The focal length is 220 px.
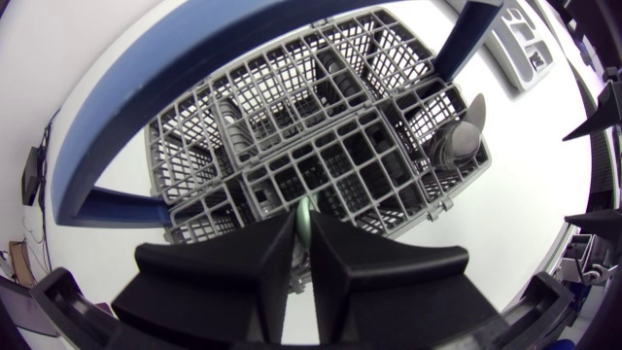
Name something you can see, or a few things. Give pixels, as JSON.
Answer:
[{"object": "pale green handle", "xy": [306, 206]}]

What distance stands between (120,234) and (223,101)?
305mm

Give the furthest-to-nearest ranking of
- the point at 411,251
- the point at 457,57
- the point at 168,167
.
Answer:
1. the point at 168,167
2. the point at 457,57
3. the point at 411,251

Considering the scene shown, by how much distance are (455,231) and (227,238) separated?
0.26 m

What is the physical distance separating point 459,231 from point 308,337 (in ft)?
0.74

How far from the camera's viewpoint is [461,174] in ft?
0.37

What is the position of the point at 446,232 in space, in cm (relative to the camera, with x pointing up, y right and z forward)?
(-8.9, 17.3, 21.1)

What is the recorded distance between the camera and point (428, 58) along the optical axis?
0.411 ft

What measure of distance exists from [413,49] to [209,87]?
0.15m

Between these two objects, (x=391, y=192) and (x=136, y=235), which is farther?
(x=136, y=235)

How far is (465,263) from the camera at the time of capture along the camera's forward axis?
0.04 metres

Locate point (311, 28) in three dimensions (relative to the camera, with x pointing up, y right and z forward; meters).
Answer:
(0.093, 0.007, 0.138)

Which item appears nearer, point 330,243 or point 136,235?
point 330,243

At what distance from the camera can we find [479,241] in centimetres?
20.2

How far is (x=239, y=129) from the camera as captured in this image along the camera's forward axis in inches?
5.46

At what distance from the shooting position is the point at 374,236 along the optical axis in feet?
0.22

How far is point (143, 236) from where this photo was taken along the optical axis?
0.24 m

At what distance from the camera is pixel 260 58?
0.456ft
